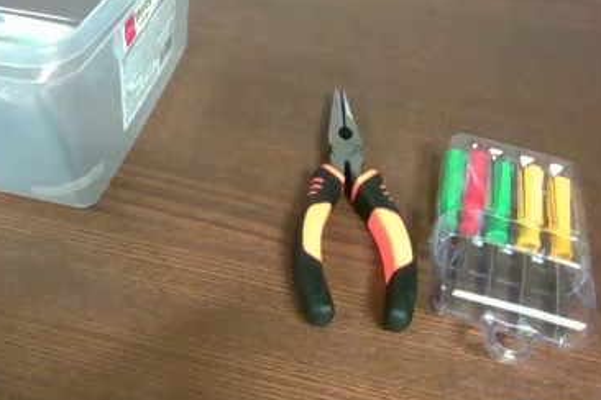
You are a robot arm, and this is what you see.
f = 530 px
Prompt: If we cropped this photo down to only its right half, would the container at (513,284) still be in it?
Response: yes

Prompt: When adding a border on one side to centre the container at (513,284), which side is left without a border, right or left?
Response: left

